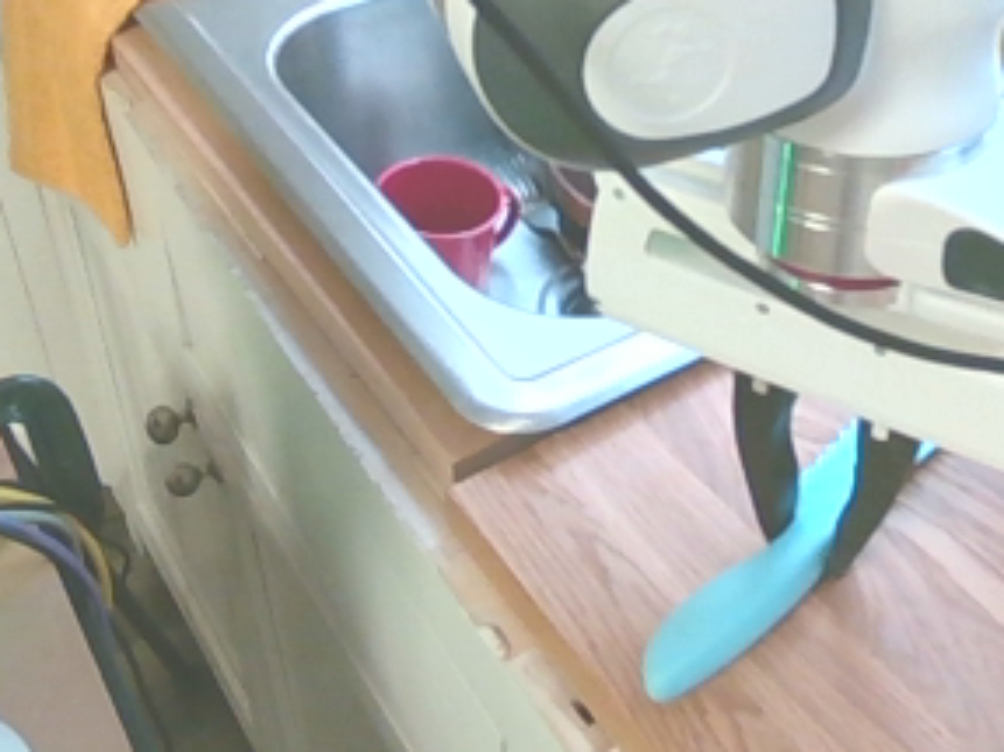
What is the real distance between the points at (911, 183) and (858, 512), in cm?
16.7
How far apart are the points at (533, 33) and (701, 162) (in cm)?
16.1
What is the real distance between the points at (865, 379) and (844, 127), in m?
0.115
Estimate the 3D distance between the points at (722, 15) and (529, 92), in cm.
5.4
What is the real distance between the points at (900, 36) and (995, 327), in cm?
10.3
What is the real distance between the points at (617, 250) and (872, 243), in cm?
12.3
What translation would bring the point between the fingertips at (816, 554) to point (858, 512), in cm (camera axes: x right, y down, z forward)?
0.8, -2.7, -4.0
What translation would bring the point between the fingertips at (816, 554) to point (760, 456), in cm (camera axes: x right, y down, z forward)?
-2.7, -4.5, -2.4
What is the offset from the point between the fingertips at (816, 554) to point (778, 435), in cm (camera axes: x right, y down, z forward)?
-2.2, -5.5, -3.5
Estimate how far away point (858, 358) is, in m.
0.481
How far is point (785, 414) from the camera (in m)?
0.528
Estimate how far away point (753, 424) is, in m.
0.537
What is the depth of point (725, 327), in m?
0.511
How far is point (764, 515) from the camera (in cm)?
55.8
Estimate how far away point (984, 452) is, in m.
0.469
